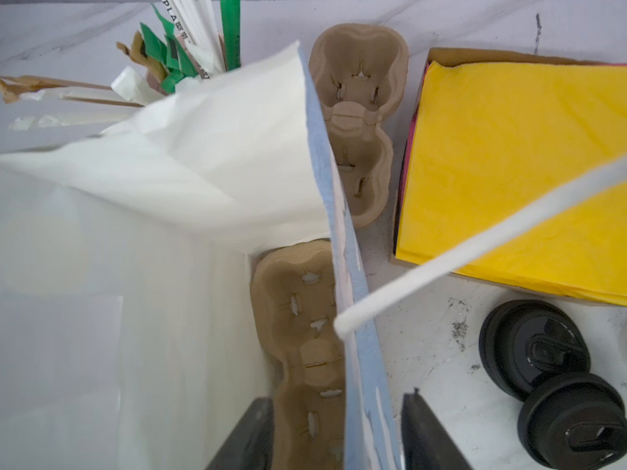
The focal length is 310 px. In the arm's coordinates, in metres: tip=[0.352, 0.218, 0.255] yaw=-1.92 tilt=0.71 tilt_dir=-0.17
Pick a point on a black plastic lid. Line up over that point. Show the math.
Black plastic lid: pixel (532, 346)
Going straight down, the gripper lands at: (366, 341)
Offset right in the picture ≈ 0.149 m
Offset up in the picture ≈ -0.001 m
Picture right, in the arm's axes = (cos(yaw), sin(yaw)) = (cos(-1.92), sin(-1.92)) = (-0.342, -0.940)
Picture up, in the arm's axes = (-sin(yaw), cos(yaw)) = (0.940, -0.342)
Move = offset right × picture right + offset up × picture up = 0.149 × (-0.342, -0.940) + (-0.001) × (0.940, -0.342) = (-0.052, -0.140) m
Goal = tip + move = (0.352, 0.218) + (-0.052, -0.140) = (0.300, 0.078) m
Length of the move = √((-0.052)² + (-0.140)²) = 0.149 m
Lined up already (within 0.02 m)? 0.149 ≥ 0.02, so no
